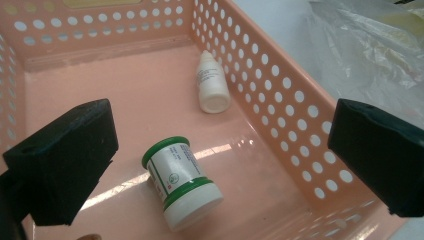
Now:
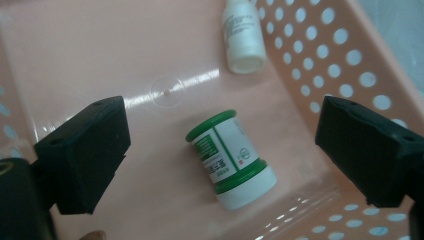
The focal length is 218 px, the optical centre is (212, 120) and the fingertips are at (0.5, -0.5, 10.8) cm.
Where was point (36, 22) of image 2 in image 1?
[53, 82]
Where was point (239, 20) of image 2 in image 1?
[206, 72]
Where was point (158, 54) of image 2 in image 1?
[142, 101]
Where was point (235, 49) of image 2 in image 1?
[203, 91]
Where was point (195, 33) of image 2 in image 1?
[175, 86]
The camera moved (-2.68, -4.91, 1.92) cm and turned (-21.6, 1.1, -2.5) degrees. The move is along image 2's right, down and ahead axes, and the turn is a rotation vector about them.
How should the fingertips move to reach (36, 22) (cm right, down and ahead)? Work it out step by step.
In image 1: (53, 82)
Lens distortion: small
With the camera's turn undone = (53, 82) rotated by (21.6, -1.1, 2.5) degrees = (24, -24)
Shift in y = -24 - 22 = -46 px
Pixels from centre = -24 - 120 = -144 px
Depth = (focal length · move down - pixels from centre · move ahead) / shift = (218 · (-4.91) - (-144) · 1.92) / (-46) = (-1070.38 - (-276.48)) / (-46) = -793.9 / (-46) = 17.3 cm
Right of the camera ≈ -14.1 cm
Down from the camera ≈ -7.9 cm
From the fingertips = (right, down, depth) - fingertips = (-14.1, -7.9, 17.3) - (0.5, -0.5, 10.8) = (-14.6, -7.4, 6.5) cm
Would closing now pinch that exact spot? no
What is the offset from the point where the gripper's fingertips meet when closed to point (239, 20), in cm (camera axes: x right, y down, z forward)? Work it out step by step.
In image 1: (206, 72)
Lens distortion: small
With the camera's turn undone = (206, 72) rotated by (21.6, -1.1, 2.5) degrees = (205, -28)
Shift in y = -28 - 20 = -48 px
Pixels from centre = -28 - 120 = -148 px
Depth = (focal length · move down - pixels from centre · move ahead) / shift = (218 · (-4.91) - (-148) · 1.92) / (-48) = (-1070.38 - (-284.16)) / (-48) = -786.22 / (-48) = 16.4 cm
Right of the camera = (x - centre x) · depth / focal length = (239 - 212) · 16.4 / 218 = 2.0 cm
Down from the camera = (y - centre y) · depth / focal length = (20 - 120) · 16.4 / 218 = -7.5 cm
From the fingertips = (right, down, depth) - fingertips = (2.0, -7.5, 16.4) - (0.5, -0.5, 10.8) = (1.5, -7.0, 5.6) cm
Would closing now pinch that exact spot? no
